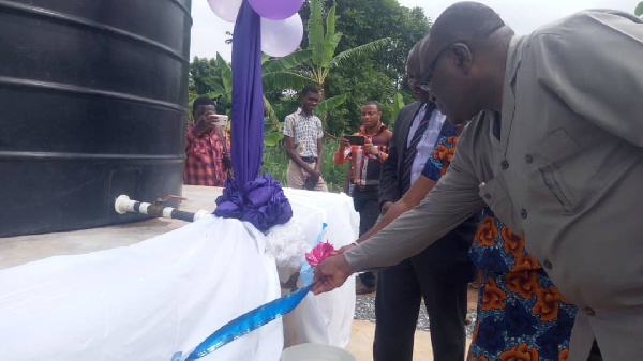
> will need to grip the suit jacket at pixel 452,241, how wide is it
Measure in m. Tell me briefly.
I'd say 0.46 meters.
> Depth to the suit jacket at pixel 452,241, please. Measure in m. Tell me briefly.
Looks like 3.02 meters.
